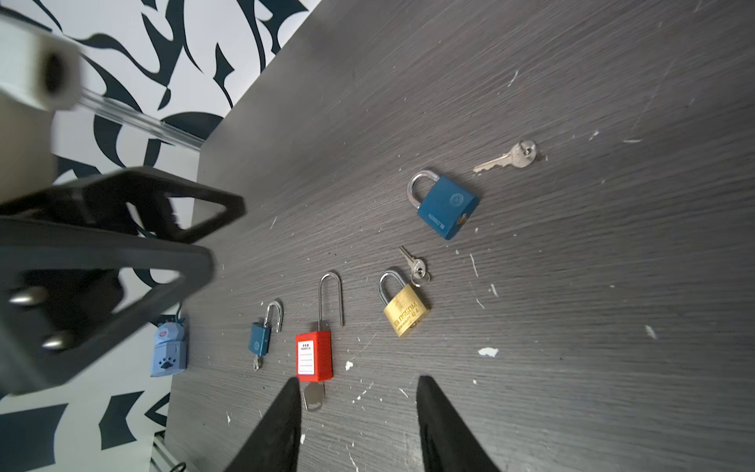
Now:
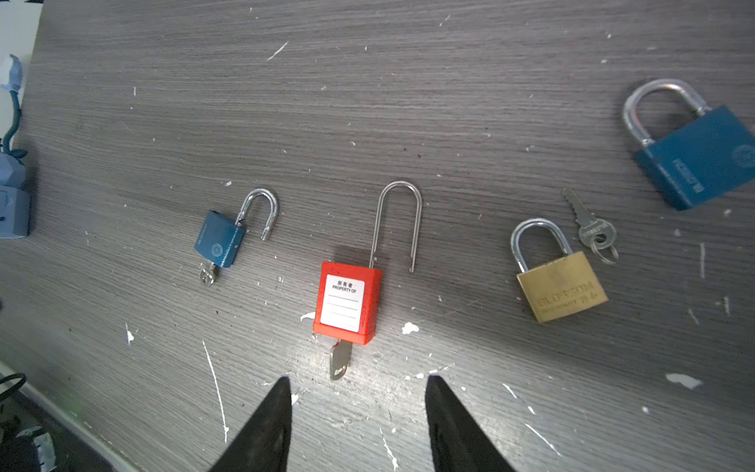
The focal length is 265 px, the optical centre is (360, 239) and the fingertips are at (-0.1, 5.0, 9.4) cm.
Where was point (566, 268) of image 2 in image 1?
[401, 297]
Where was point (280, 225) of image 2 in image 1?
[284, 320]
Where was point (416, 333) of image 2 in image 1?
[352, 367]
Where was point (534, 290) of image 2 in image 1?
[392, 317]
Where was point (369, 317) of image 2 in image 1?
[318, 363]
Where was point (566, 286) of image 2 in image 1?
[404, 308]
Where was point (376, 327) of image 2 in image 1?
[333, 370]
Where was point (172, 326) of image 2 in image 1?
[246, 405]
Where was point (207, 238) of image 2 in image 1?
[252, 340]
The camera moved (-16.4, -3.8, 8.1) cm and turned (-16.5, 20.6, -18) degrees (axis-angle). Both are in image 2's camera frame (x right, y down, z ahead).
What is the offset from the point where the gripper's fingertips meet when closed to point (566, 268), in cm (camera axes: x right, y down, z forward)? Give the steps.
Same point in image 1: (401, 297)
Lens distortion: small
Without the rotation = (401, 297) rotated by (16.5, -20.6, 18) degrees = (298, 215)
Parallax in x = 298 - 566 = -268 px
Pixels from centre = 298 - 360 = -62 px
Depth = (focal length * move right - pixels from centre * move ahead) / parallax = (265 * (-16.4) - (-62) * 8.1) / (-268) = (-4346 - (-502.2)) / (-268) = -3843.8 / (-268) = 14.3 cm
Right of the camera = (x - centre x) * depth / focal length = (566 - 360) * 14.3 / 265 = 11.1 cm
Down from the camera = (y - centre y) * depth / focal length = (268 - 239) * 14.3 / 265 = 1.6 cm
From the fingertips = (right, down, depth) - fingertips = (11.1, 1.6, 14.3) - (-0.1, 5.0, 9.4) = (11.2, -3.4, 4.9) cm
Between the fingers? no
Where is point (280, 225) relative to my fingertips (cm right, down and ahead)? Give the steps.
Same point in image 1: (284, 320)
Lens distortion: small
Without the rotation = (284, 320) rotated by (16.5, -20.6, 18) degrees = (155, 201)
Parallax in x = 155 - 280 = -125 px
Pixels from centre = 155 - 360 = -205 px
Depth = (focal length * move right - pixels from centre * move ahead) / parallax = (265 * (-16.4) - (-205) * 8.1) / (-125) = (-4346 - (-1660.5)) / (-125) = -2685.5 / (-125) = 21.5 cm
Right of the camera = (x - centre x) * depth / focal length = (280 - 360) * 21.5 / 265 = -6.5 cm
Down from the camera = (y - centre y) * depth / focal length = (225 - 239) * 21.5 / 265 = -1.1 cm
From the fingertips = (right, down, depth) - fingertips = (-6.5, -1.1, 21.5) - (-0.1, 5.0, 9.4) = (-6.4, -6.1, 12.1) cm
Between the fingers? no
